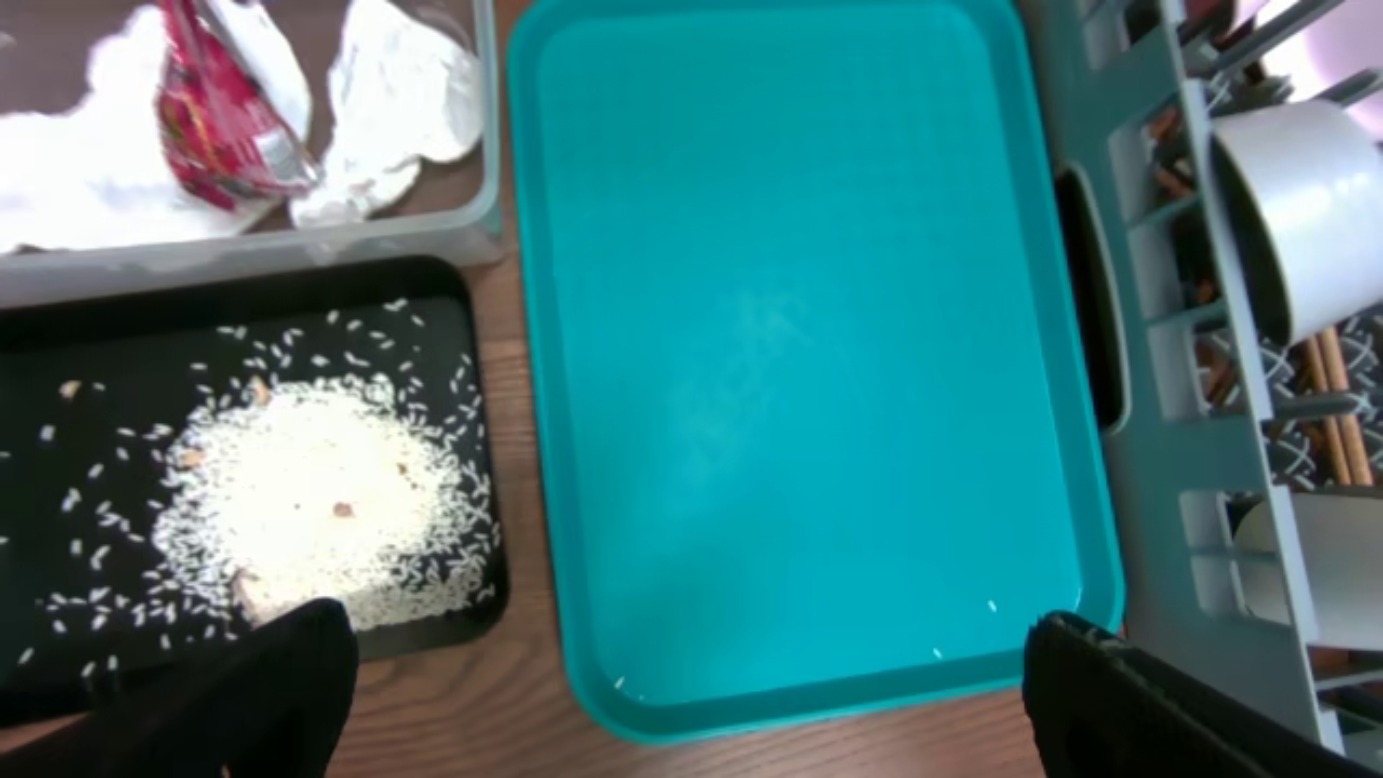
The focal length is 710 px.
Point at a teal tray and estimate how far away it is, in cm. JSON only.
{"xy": [800, 349], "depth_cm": 39.6}
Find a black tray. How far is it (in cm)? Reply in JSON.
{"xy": [65, 368], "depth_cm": 35.7}
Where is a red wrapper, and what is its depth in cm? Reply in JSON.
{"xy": [219, 89], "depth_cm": 35.5}
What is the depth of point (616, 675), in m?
0.365
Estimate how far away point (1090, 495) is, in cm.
39.0
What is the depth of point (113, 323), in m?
0.354
